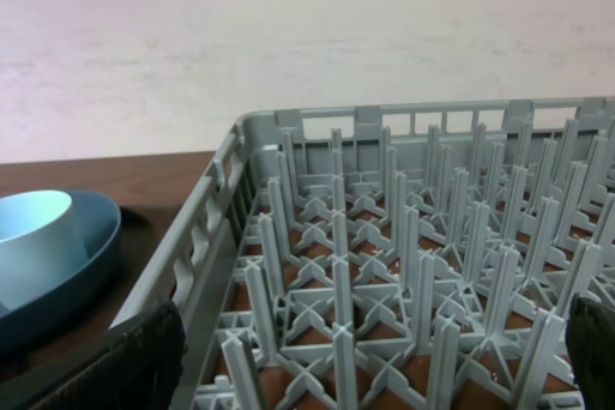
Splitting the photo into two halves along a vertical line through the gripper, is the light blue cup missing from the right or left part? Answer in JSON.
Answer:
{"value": "right"}
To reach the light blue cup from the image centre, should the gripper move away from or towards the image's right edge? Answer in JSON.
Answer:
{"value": "away from"}
